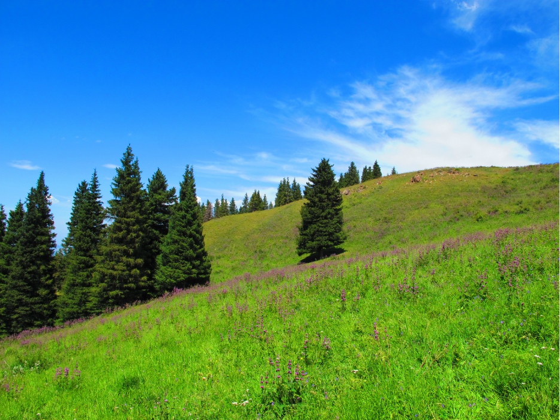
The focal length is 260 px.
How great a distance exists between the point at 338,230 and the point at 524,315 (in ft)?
76.1

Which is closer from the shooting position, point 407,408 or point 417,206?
point 407,408

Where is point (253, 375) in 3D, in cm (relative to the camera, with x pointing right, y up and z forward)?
(-47, -294, 457)

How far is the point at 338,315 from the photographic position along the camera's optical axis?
6.26 metres

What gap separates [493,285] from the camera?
5.73 metres

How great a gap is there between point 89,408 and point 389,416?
16.3ft

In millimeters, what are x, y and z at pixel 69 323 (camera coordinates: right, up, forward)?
(-15604, -8428, 19187)

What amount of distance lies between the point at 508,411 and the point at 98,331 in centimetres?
1338

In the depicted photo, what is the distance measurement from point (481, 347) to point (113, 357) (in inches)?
318

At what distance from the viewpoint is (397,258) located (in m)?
9.65

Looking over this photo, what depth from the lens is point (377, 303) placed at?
20.7 ft

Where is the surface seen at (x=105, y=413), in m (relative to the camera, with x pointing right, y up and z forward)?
(-2.90, -3.39, 4.29)

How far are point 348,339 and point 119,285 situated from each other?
23759 millimetres

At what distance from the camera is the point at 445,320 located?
4.97m

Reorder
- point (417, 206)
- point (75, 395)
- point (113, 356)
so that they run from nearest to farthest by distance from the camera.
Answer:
point (75, 395) < point (113, 356) < point (417, 206)

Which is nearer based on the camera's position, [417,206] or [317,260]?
[317,260]

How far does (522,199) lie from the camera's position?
25.1 metres

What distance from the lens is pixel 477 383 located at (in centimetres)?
326

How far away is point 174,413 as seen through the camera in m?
3.89

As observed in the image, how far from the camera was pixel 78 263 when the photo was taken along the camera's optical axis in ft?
86.3

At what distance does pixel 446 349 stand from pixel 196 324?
21.6 ft

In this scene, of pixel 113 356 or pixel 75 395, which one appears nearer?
pixel 75 395

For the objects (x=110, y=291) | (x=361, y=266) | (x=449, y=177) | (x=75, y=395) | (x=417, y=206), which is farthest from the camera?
(x=449, y=177)
